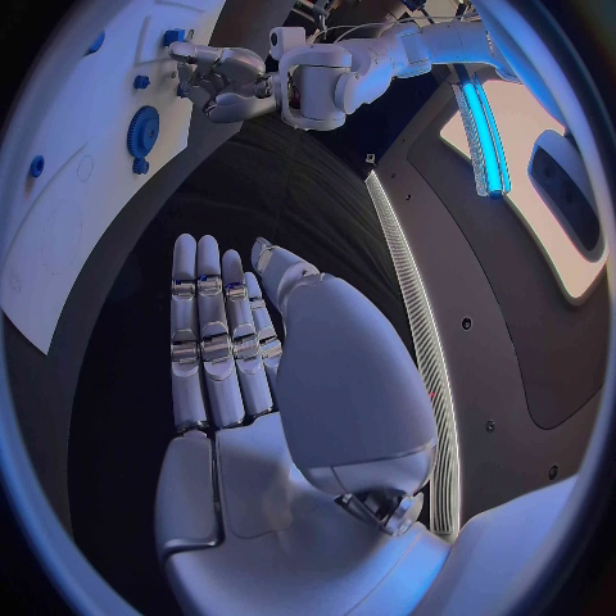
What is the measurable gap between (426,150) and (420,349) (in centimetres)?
197.2

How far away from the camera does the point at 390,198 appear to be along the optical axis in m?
1.93

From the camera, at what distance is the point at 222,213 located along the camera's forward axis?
0.63 meters

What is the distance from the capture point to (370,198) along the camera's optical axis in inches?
86.90

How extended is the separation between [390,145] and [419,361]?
2.72 meters

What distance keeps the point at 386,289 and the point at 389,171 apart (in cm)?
180.7

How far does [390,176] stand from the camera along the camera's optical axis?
2.01m

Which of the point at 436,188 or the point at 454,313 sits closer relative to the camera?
the point at 454,313

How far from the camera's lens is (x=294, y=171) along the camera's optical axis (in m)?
1.17

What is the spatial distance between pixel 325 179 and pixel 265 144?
0.63m

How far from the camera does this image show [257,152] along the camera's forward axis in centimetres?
99.7

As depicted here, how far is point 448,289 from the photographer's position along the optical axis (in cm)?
110.6

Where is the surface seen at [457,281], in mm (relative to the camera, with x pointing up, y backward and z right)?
(167, -1047, 1233)

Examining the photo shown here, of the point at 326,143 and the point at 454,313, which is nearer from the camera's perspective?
the point at 454,313

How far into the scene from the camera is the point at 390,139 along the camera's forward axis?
2.07 m

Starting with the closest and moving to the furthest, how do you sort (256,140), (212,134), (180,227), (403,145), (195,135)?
(195,135)
(212,134)
(180,227)
(256,140)
(403,145)

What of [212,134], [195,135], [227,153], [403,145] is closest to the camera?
[195,135]

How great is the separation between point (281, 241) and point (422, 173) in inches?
77.66

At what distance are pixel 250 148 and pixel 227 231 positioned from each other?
74.5 centimetres

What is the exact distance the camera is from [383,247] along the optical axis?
1623 millimetres

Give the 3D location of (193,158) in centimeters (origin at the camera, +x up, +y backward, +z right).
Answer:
(30.7, -32.7, -28.1)

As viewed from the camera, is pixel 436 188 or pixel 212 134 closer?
pixel 212 134

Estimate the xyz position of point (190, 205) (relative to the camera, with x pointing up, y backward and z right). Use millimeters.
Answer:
(320, -550, -441)
